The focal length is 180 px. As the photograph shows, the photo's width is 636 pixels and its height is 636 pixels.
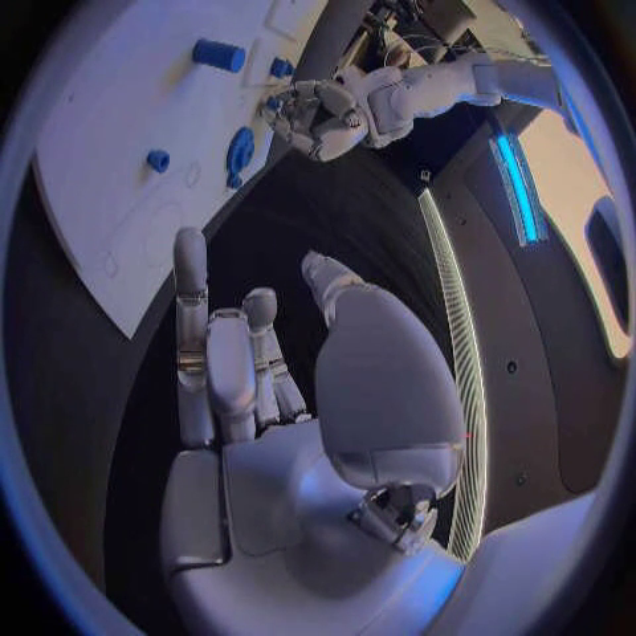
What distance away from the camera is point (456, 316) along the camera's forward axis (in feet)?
5.511

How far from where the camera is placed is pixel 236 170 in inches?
8.65

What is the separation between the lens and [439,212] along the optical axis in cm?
228.6

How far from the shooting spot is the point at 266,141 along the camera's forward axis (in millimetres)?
295

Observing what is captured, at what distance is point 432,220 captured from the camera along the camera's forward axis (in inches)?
94.59

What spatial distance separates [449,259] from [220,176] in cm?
268.3

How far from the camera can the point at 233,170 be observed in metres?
0.215

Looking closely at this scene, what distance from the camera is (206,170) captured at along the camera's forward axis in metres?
0.167

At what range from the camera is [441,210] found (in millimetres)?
2241

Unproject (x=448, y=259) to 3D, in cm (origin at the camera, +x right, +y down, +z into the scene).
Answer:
(184.7, -64.1, 196.9)

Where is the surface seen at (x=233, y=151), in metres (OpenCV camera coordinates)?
(-0.109, -0.183, 0.190)

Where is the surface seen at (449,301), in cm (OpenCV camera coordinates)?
(168.6, -16.0, 181.4)

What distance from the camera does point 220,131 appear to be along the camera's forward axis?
0.149 metres
